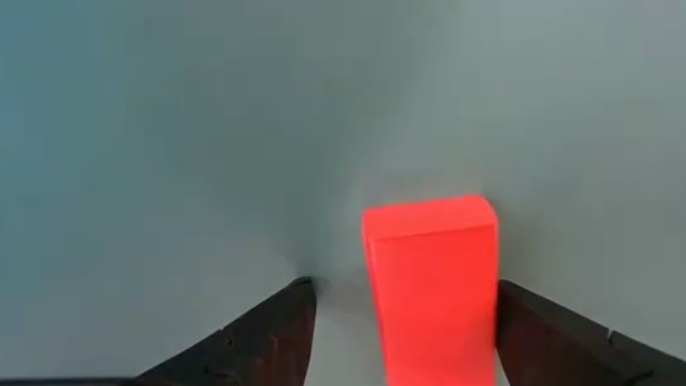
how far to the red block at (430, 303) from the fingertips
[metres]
0.018

